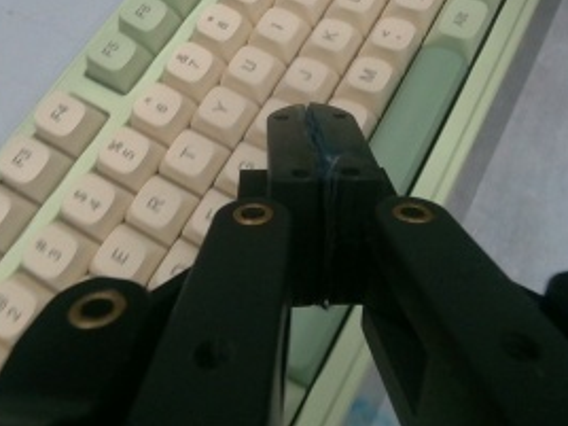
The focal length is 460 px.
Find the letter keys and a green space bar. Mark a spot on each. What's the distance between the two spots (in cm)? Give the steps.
Letter keys: pixel (257, 79), depth ≈ 15.7 cm
Green space bar: pixel (420, 96), depth ≈ 14.9 cm
Offset across the image ≈ 5.4 cm
Depth offset = 15.7 − 14.9 = 0.8 cm
Total distance = √(offset across the image² + depth offset²) = √(5.4² + 0.8²) = 5.5 cm
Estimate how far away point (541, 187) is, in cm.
16.0
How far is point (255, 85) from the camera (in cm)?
15.6
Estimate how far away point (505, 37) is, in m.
0.163
